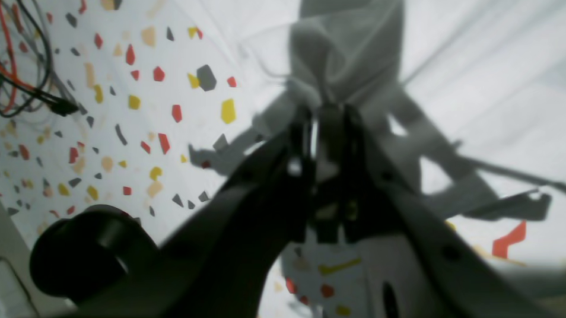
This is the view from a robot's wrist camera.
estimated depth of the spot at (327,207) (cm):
10
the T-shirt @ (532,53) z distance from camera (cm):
11
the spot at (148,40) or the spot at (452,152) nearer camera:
spot at (452,152)
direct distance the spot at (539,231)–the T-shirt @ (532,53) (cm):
8
